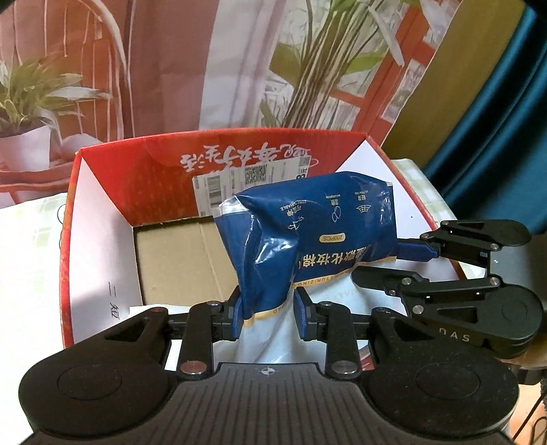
1. From the camera, how far is the open red cardboard box at <222, 144>? (in mm) Tell me briefly.
The depth is 217 mm.
2. From where this photo was taken, how far away is the brown cardboard floor? (in mm) Tell me briefly.
Approximately 262 mm.
3. Point to the printed plant backdrop.
<171, 68>
4. Give me the depth of pixel <347, 127>. (in mm) Tell me briefly.
About 443 mm from the camera.
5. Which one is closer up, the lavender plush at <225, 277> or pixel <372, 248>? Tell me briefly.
There isn't a lavender plush in this view.
6. Find the soft pack. Give the pixel, then the depth in mm.
<308, 240>, 146 mm
7. If I'm looking through this camera, how far away is pixel <224, 290>? (in mm) Tell me briefly.
257 mm, roughly.
